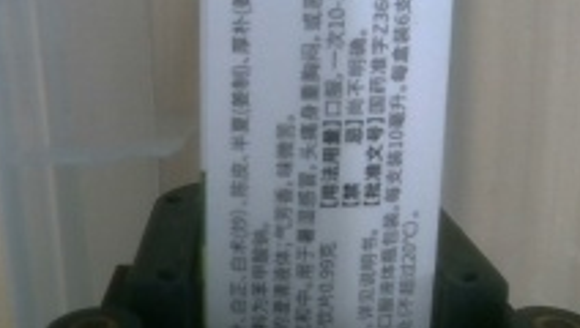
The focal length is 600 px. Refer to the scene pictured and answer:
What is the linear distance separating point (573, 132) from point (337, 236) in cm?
14.5

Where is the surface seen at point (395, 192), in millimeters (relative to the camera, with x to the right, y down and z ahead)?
(12, 4, 73)

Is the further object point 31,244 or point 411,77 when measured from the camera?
point 31,244

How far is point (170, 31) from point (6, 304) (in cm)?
10.1

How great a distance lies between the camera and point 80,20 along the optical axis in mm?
170

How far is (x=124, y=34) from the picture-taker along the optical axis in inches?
6.79

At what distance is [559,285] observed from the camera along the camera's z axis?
20.0 cm

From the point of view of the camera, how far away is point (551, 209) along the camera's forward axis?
0.640 feet

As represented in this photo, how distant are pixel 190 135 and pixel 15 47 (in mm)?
57

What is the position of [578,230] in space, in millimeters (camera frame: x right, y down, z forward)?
(91, 22, 197)

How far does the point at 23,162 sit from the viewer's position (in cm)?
17.5

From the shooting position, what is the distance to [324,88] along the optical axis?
0.225ft

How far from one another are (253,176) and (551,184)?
0.494 ft

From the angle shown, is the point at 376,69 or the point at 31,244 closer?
the point at 376,69

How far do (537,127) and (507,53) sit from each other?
0.025 metres

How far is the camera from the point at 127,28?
0.172 metres

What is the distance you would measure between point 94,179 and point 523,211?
5.31 inches

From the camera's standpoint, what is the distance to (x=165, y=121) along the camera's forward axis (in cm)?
17.8

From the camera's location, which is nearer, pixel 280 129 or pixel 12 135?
pixel 280 129

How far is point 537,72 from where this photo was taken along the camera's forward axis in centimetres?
18.7

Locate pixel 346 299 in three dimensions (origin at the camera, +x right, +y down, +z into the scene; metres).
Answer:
(0.007, 0.017, 0.074)
